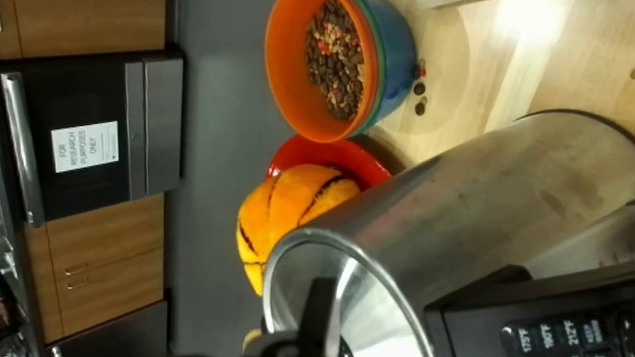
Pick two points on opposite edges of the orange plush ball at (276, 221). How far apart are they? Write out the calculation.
Actual span ≈ 12.1 cm
Endpoints: (241, 259), (328, 167)
Span in the image = √((328 − 241)² + (259 − 167)²) = 127 px
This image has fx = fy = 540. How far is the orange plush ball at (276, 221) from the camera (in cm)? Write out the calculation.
Depth = focal length × actual span / span in the image = 540 × 12.1 / 127 = 51.4 cm
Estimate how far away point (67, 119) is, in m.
2.716
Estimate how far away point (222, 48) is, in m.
2.616
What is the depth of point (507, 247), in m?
0.240
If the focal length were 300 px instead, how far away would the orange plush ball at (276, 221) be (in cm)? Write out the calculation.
Depth = focal length × actual span / span in the image = 300 × 12.1 / 127 = 28.6 cm
